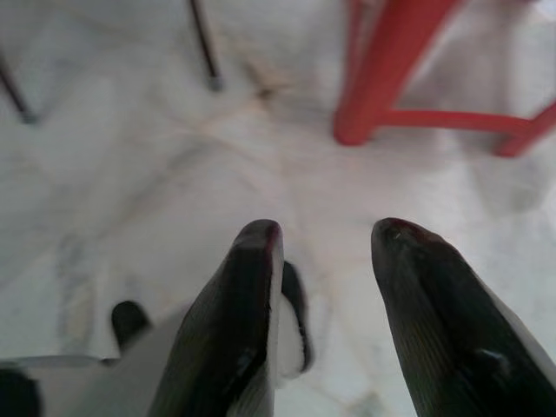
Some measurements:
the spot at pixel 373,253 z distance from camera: 10.1 centimetres
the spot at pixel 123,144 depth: 77.7 centimetres
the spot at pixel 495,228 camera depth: 63.1 centimetres
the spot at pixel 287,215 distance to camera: 65.9 centimetres
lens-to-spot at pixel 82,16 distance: 81.7 centimetres
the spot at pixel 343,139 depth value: 64.0 centimetres
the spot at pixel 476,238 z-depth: 63.3 centimetres
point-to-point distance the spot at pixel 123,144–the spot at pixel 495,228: 76.8 centimetres
